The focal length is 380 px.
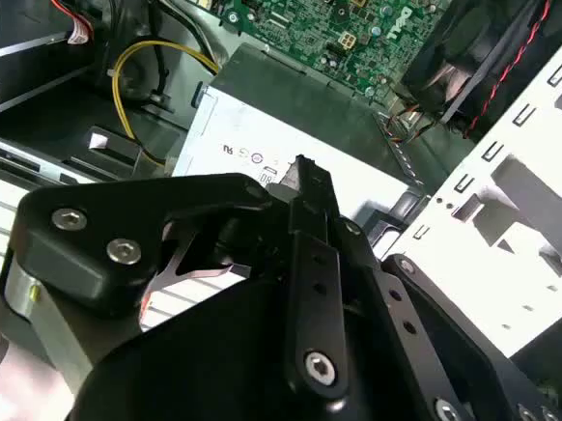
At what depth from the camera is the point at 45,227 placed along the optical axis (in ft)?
0.237

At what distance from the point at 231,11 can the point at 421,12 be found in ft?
0.503

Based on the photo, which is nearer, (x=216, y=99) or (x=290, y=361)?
(x=290, y=361)

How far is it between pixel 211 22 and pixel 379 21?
0.460 feet

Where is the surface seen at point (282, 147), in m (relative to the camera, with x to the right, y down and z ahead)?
(0.001, -0.036, 0.218)

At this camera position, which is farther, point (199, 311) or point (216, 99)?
point (216, 99)

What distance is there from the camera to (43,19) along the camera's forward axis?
0.861 ft

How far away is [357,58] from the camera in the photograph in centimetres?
32.4

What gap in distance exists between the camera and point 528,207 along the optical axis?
1.119ft

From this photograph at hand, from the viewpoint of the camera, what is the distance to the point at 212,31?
325 mm

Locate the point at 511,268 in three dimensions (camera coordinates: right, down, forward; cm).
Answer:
(27.7, 7.0, 45.9)

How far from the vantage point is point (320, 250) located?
100mm

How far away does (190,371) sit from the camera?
0.064 metres

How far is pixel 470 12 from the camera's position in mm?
226

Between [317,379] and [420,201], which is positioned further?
[420,201]

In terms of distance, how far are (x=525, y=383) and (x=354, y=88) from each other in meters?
0.290

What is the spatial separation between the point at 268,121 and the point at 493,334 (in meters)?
0.485

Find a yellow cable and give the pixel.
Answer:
(157,44)
